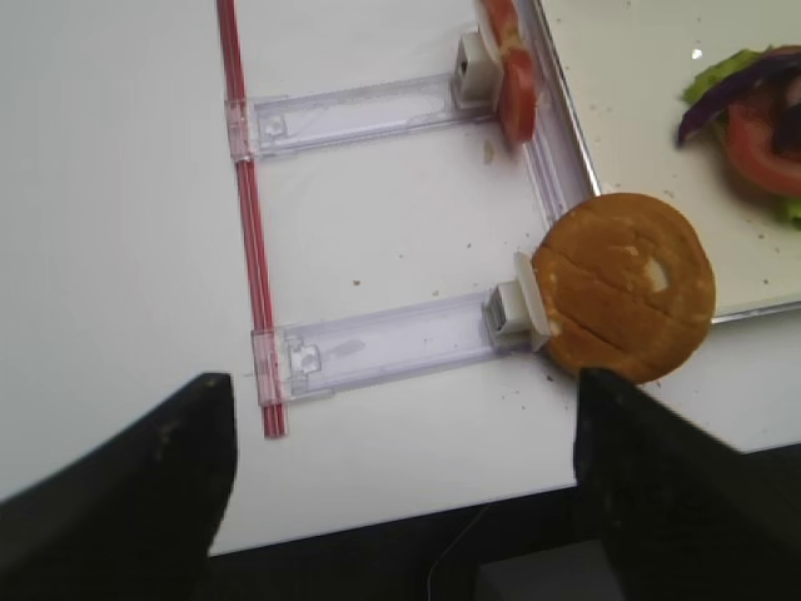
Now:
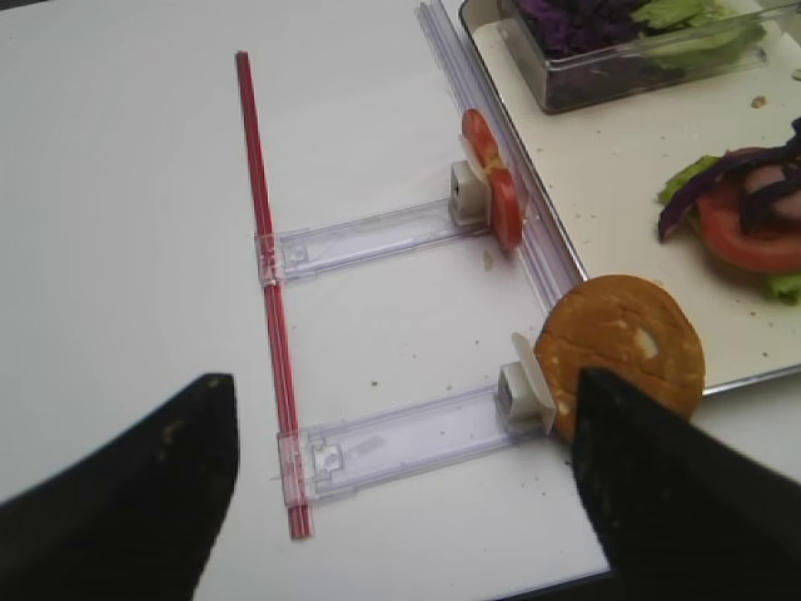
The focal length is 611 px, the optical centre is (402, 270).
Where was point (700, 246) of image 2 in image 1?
[720, 156]
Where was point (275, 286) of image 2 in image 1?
[249, 162]
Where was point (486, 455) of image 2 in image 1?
[469, 365]
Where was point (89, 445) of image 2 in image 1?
[45, 327]
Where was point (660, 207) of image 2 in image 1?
[684, 106]
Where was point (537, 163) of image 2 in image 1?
[556, 38]
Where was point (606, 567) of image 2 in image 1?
[577, 482]
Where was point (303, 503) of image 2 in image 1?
[278, 403]
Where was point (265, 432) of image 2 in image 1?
[239, 326]
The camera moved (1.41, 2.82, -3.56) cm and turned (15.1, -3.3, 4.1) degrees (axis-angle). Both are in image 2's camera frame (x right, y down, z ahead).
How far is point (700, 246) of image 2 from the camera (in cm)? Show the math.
Match in image 1: (720, 156)
Lens distortion: small
Corrected for the turn = (720, 156) rotated by (-15.1, 3.3, -4.1) degrees = (756, 293)
Disparity in x = 756 - 700 = 56 px
Pixels from centre = 756 - 402 = 354 px
Depth = (focal length * move right - pixels from centre * move ahead) / disparity = (611 * 1.41 - 354 * (-3.56)) / 56 = (861.51 - (-1260.24)) / 56 = 2121.75 / 56 = 37.9 cm
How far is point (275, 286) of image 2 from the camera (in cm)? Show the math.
Match in image 1: (249, 162)
Lens distortion: small
Corrected for the turn = (249, 162) rotated by (-15.1, 3.3, -4.1) degrees = (286, 334)
Disparity in y = 334 - 286 = 48 px
Pixels from centre = 334 - 270 = 64 px
Depth = (focal length * move down - pixels from centre * move ahead) / disparity = (611 * 2.82 - 64 * (-3.56)) / 48 = (1723.02 - (-227.84)) / 48 = 1950.86 / 48 = 40.6 cm
